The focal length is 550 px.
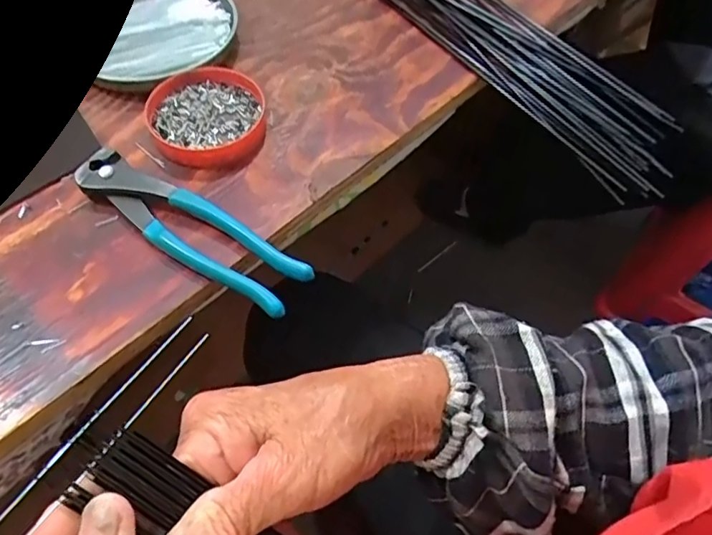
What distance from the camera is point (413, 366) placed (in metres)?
0.257

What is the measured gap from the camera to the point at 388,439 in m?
0.246

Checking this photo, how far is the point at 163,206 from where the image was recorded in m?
0.349

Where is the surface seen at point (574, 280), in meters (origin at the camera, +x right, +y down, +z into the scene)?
(0.473, 0.029, 1.188)

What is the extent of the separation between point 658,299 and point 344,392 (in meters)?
1.066

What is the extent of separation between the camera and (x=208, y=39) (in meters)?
0.441

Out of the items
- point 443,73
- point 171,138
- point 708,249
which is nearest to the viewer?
point 171,138

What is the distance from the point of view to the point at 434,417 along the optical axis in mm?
254

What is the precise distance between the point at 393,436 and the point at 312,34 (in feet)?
1.148

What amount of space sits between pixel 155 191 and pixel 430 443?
22.6 centimetres

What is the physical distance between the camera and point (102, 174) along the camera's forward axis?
349mm

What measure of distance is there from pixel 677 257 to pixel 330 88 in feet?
2.781

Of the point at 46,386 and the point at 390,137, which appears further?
the point at 390,137

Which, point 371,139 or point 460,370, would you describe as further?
point 371,139

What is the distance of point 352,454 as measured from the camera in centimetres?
22.2

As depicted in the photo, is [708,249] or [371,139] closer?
[371,139]

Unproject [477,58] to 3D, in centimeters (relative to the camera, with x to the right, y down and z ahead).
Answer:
(9.8, -16.9, 44.3)

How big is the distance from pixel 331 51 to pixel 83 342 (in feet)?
0.960

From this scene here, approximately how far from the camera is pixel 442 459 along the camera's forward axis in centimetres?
26.4

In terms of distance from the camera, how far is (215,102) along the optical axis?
403 mm

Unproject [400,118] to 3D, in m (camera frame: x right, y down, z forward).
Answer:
(0.033, -0.111, 0.407)

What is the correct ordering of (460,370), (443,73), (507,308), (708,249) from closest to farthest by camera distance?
(460,370)
(443,73)
(708,249)
(507,308)

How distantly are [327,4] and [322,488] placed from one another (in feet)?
1.376
